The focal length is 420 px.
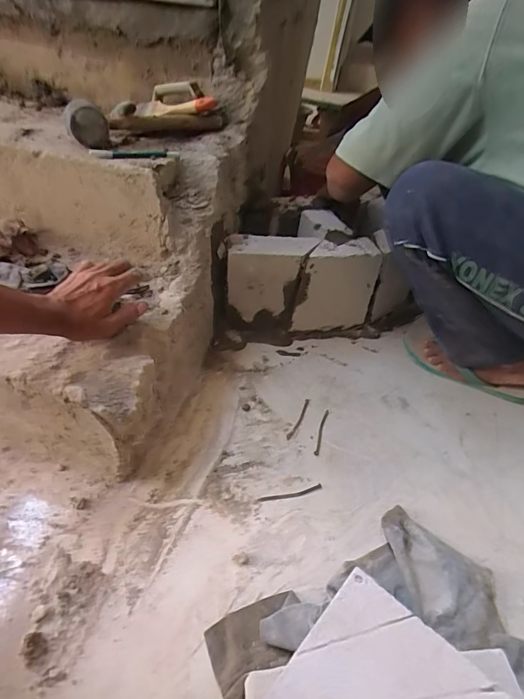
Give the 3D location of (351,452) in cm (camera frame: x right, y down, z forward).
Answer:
(14.9, 17.1, 69.8)

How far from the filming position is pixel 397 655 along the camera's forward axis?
0.36m

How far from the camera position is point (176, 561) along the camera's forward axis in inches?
21.63

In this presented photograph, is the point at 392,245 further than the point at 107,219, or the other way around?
the point at 107,219

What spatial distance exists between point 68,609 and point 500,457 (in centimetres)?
68.6

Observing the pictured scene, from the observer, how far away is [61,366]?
0.56 meters

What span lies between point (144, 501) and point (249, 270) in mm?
448

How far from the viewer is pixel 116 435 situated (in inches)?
22.05

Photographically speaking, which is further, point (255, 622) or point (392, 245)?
point (392, 245)

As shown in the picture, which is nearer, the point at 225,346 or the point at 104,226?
the point at 104,226

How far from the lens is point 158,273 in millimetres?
776

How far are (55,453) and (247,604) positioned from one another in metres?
0.35

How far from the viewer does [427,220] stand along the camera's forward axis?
0.59 meters

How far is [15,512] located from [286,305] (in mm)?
580

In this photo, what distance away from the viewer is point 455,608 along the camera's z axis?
0.53 meters

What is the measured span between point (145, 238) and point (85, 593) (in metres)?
0.56

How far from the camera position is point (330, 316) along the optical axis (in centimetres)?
90.0

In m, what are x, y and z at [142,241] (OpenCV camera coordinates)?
(-0.221, -0.200, 0.772)

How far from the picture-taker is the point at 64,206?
0.77m

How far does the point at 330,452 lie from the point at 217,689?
351 millimetres

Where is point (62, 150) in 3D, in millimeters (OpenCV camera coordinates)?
(-351, -351, 736)

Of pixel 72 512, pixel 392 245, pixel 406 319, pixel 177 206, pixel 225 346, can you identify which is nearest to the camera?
pixel 72 512

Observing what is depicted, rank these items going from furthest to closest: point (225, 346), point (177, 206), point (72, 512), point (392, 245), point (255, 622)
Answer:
1. point (225, 346)
2. point (177, 206)
3. point (392, 245)
4. point (72, 512)
5. point (255, 622)
